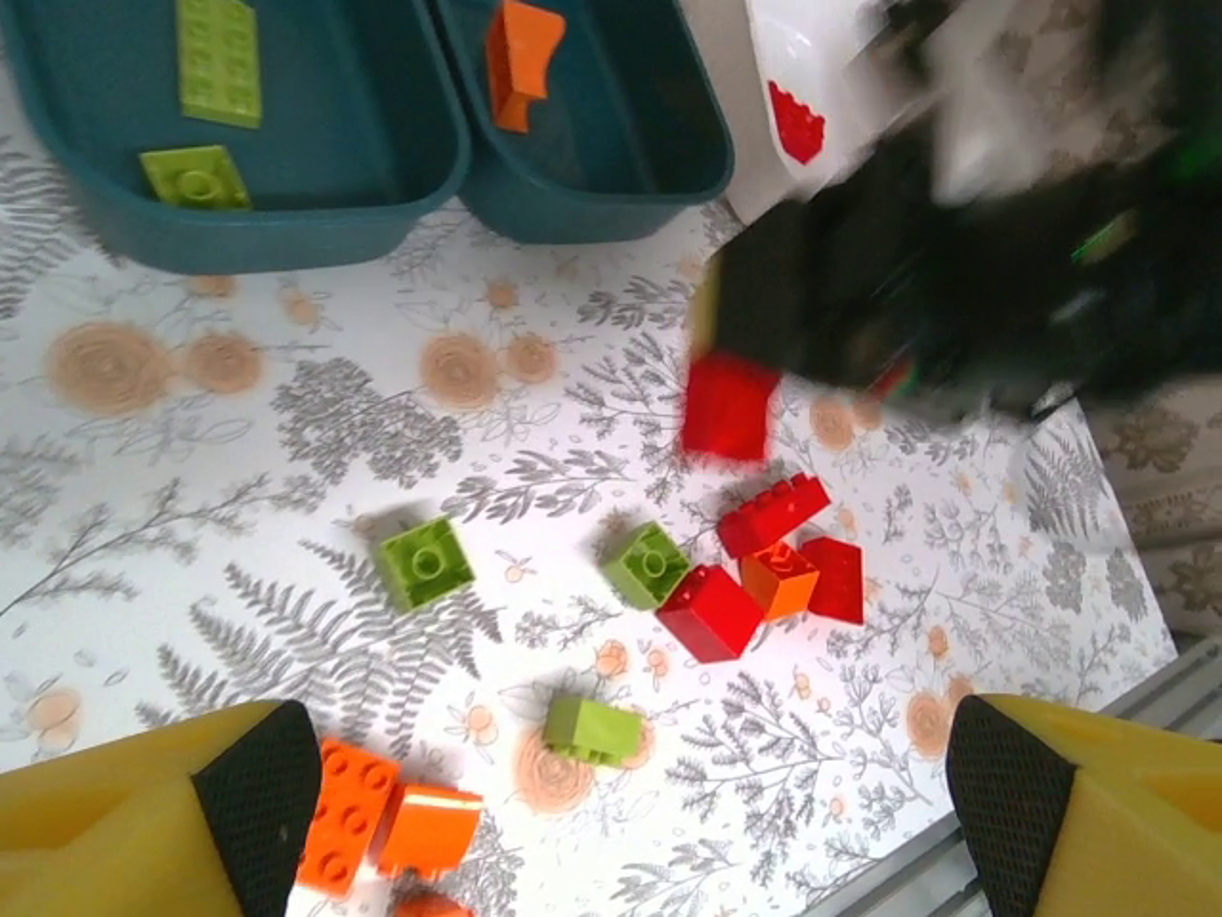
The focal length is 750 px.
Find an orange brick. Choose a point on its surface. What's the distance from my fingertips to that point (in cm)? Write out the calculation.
Where the fingertips would meet: pixel (631, 732), depth ≈ 9.4 cm
Orange brick: pixel (778, 577), depth ≈ 40.9 cm
Forward = object depth - fingertip depth = 40.9 - 9.4 = 31.5 cm
Right of the fingertips ≈ 8.6 cm
Down from the fingertips ≈ 3.1 cm
Straight-line distance = √(forward² + right² + down²) = √(31.5² + 8.6² + 3.1²) = 32.8 cm
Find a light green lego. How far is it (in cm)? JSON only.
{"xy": [210, 100], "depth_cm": 33.5}
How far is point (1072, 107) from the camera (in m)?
0.731
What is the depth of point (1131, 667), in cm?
60.7
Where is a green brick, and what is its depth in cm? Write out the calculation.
Position in the image: (646, 568)
Edges: (621, 594), (672, 542)
Apparent span = √((672 - 621)² + (594 - 542)²) = 73 px
Real span ≈ 3.8 cm
Depth = focal length × real span / apparent span = 750 × 3.8 / 73 = 39.0 cm
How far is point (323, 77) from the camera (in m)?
0.379
